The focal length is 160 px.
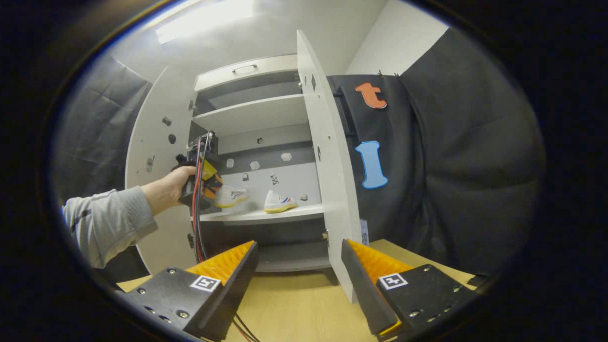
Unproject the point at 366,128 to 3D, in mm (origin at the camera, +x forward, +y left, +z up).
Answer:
(988, -421, 328)

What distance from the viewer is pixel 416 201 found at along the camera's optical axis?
2.972ft

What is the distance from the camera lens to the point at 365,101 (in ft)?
3.355

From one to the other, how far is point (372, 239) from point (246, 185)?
86.1 centimetres

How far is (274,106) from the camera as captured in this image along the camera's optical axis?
629 mm

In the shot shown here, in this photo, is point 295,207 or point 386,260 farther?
point 295,207

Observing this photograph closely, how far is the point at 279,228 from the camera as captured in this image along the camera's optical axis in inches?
28.80

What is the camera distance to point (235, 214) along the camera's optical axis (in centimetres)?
51.8

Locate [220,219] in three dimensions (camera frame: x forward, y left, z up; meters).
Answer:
(0.479, 0.290, -0.191)

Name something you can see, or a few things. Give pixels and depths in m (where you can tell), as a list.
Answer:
- sleeve (108, 227)
- resting shoe (279, 201): 0.489 m
- handled top panel (245, 69): 0.582 m

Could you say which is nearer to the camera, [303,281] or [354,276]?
[354,276]

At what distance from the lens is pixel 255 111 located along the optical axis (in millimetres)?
636

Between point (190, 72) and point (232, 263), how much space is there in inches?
32.86

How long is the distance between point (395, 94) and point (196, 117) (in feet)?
4.488

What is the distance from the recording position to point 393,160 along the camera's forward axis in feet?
3.082

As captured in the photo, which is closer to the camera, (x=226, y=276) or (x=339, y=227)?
(x=226, y=276)

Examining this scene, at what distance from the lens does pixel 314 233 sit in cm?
72.6

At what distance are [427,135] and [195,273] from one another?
1318 mm
